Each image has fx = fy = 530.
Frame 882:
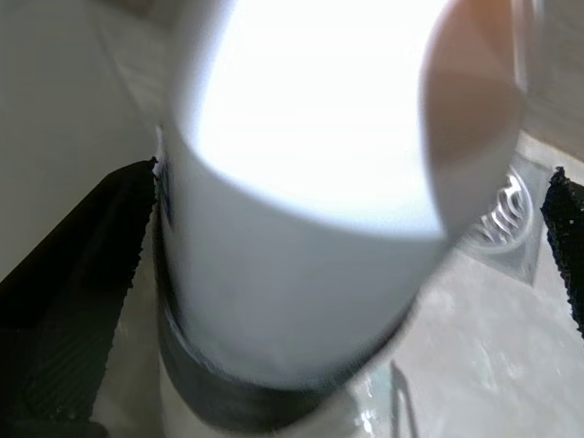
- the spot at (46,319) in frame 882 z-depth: 7.7 cm
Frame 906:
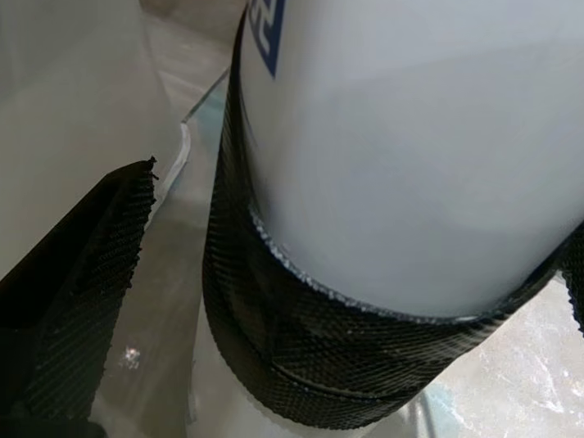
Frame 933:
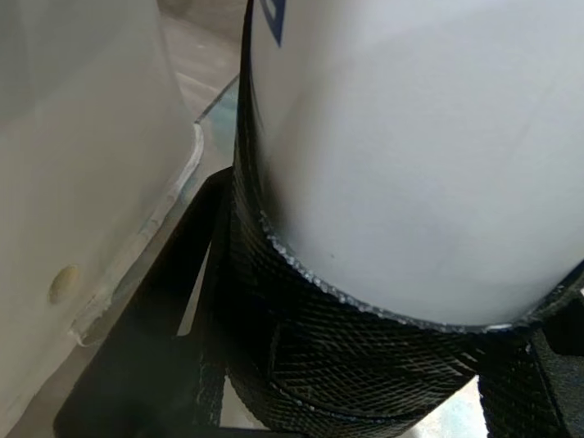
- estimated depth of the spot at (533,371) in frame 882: 27.5 cm
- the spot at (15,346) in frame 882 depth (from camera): 7.1 cm
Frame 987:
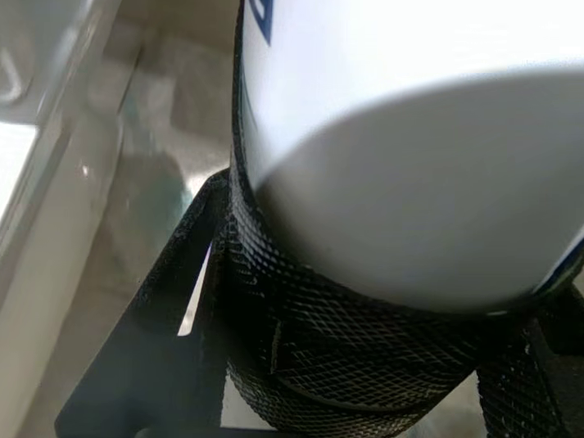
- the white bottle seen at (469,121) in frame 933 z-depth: 5.1 cm
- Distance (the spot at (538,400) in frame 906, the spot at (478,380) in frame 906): 2.9 cm
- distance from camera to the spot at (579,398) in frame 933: 7.5 cm
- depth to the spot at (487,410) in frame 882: 26.1 cm
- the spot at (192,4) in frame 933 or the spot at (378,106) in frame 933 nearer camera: the spot at (378,106) in frame 933
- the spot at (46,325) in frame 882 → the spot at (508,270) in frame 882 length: 27.7 cm
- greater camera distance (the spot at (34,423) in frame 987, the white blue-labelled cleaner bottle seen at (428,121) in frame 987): the spot at (34,423) in frame 987
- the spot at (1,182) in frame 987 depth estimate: 25.6 cm
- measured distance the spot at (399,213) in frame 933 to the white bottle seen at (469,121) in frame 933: 1.4 cm
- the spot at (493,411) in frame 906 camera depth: 22.5 cm
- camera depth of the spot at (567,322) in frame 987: 8.8 cm
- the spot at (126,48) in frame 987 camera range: 76.3 cm
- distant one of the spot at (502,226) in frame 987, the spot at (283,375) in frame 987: the spot at (283,375) in frame 987
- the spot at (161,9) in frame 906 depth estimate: 36.5 cm
